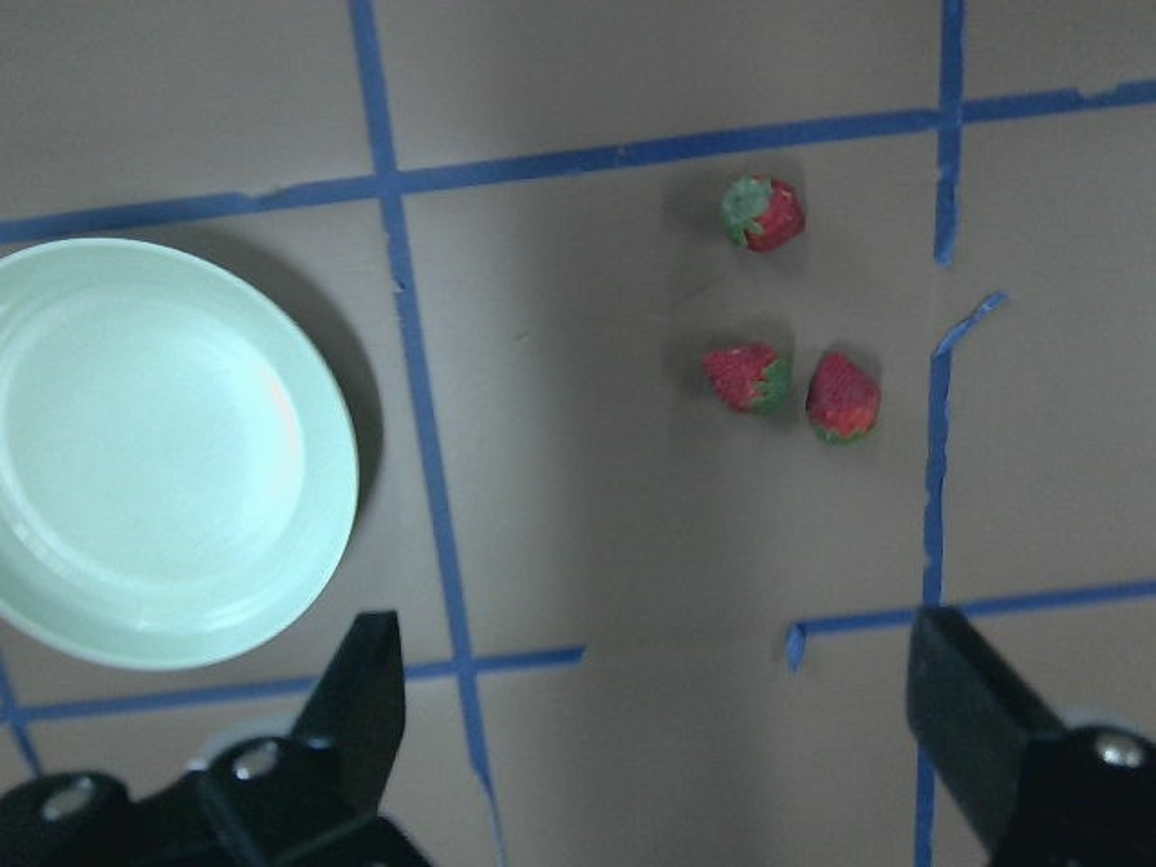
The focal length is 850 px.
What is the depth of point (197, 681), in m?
0.433
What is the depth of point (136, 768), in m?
0.450
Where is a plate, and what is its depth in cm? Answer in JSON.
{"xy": [177, 452], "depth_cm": 38.7}
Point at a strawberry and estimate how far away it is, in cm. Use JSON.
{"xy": [764, 215], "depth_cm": 33.6}
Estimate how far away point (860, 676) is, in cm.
44.1
